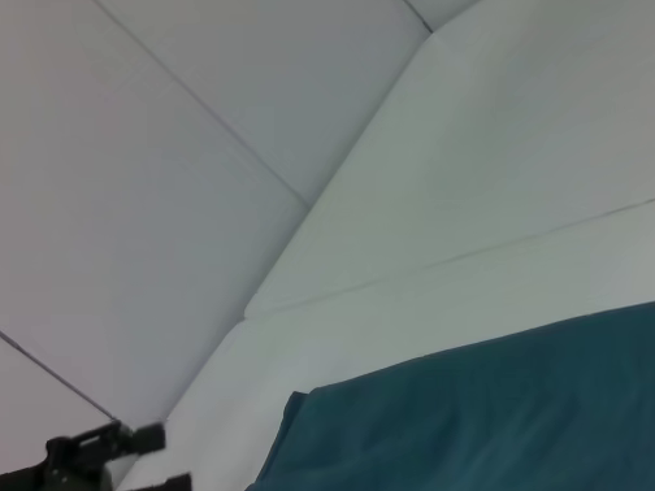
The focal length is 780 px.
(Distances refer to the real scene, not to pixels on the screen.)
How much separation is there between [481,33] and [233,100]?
0.351 metres

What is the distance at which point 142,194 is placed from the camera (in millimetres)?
991

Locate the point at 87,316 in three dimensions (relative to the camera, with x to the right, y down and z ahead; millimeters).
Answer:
(-277, 82, 922)

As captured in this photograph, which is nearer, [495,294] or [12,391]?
[495,294]

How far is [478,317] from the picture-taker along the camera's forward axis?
1.815 ft

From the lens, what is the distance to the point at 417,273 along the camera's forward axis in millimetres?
683

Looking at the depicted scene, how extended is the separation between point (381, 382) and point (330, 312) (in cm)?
19.2

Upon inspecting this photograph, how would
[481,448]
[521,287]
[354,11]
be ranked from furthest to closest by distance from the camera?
1. [354,11]
2. [521,287]
3. [481,448]

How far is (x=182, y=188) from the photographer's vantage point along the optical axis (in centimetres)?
102.0

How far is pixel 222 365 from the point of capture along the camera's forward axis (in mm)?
911

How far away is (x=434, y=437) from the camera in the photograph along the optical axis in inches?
19.01

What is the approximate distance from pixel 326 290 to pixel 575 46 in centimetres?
35.1

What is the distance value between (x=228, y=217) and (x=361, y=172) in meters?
0.187

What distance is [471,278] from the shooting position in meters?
0.604

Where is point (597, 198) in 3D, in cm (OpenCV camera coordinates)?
(18.9, -3.3, 54.9)

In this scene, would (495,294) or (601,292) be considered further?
(495,294)

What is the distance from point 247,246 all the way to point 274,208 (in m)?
0.071

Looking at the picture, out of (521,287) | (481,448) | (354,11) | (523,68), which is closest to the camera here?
(481,448)

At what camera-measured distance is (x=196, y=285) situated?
1000 mm

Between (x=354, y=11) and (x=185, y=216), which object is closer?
(x=185, y=216)

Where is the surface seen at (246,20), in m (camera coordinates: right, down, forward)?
(-0.114, -0.318, 1.124)

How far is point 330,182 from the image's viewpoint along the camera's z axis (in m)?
1.120

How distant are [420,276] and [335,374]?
0.366 ft
